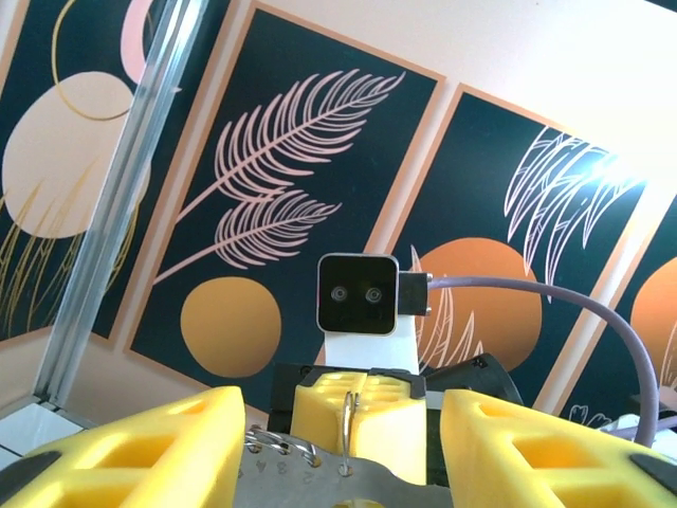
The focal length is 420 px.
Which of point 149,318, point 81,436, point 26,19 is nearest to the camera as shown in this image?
point 81,436

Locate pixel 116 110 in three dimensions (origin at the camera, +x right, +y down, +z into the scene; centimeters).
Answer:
(-33.2, -22.0, 62.7)

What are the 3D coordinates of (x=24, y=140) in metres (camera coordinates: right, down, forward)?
(-0.376, -0.140, 0.500)

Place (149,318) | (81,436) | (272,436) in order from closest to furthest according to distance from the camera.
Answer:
(81,436), (272,436), (149,318)

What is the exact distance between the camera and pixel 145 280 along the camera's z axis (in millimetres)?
719

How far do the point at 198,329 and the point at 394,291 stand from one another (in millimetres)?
578

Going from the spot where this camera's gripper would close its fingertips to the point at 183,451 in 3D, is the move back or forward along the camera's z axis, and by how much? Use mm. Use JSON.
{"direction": "back", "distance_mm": 29}

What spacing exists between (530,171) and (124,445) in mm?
675

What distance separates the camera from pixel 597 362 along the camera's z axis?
0.655m

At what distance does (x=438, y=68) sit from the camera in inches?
24.92

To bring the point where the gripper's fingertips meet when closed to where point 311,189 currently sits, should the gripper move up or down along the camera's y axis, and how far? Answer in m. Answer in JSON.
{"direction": "up", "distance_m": 0.141}

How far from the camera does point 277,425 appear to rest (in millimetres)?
204

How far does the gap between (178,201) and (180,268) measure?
0.369 feet

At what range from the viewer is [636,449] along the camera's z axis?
6.6 cm

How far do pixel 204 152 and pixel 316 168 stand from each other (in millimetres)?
188

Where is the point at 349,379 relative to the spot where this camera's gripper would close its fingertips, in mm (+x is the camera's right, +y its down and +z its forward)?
(4, 18, 85)

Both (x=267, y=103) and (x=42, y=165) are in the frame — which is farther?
(x=267, y=103)

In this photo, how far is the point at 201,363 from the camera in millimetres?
725

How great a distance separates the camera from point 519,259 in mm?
651

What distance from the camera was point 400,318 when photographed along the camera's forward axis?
0.226m

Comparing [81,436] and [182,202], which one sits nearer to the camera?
[81,436]

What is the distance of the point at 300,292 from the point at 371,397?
21.47 inches

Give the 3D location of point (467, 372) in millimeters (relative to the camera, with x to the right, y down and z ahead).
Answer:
(89, 78, 283)

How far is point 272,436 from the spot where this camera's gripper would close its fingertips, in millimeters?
59

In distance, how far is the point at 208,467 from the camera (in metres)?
0.071

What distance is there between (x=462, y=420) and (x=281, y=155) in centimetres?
63.4

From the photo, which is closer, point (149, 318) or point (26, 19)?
point (26, 19)
